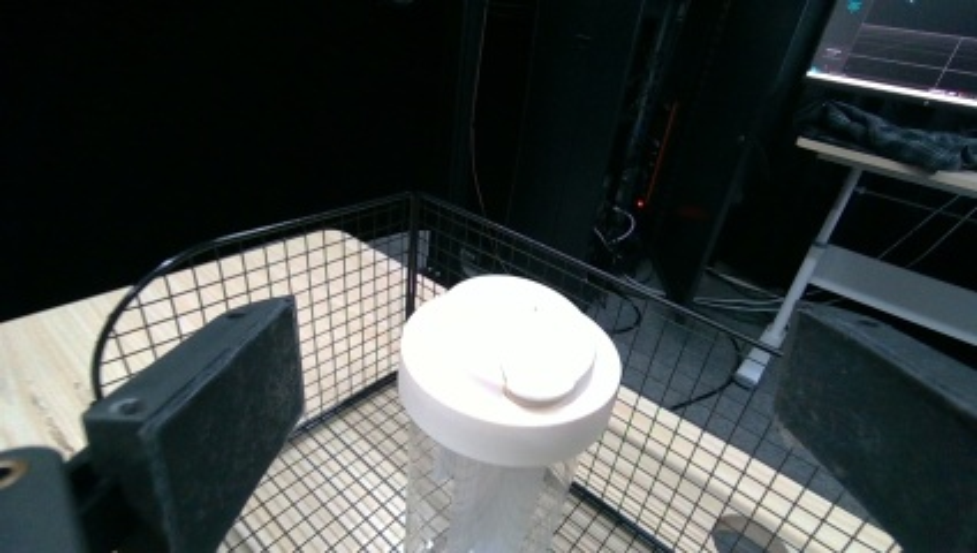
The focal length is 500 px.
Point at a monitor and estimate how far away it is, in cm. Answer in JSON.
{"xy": [897, 47], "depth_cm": 134.8}
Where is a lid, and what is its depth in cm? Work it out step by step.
Position in the image: (510, 362)
Edge pixels: (402, 363), (618, 378)
Size in the image = √((618 - 402)² + (378 - 363)²) = 217 px
Real size ≈ 7.9 cm
Depth = focal length · real size / size in the image = 500 · 7.9 / 217 = 18.2 cm
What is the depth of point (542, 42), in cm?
143.4
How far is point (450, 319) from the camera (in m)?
0.192
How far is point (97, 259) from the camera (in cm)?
96.8
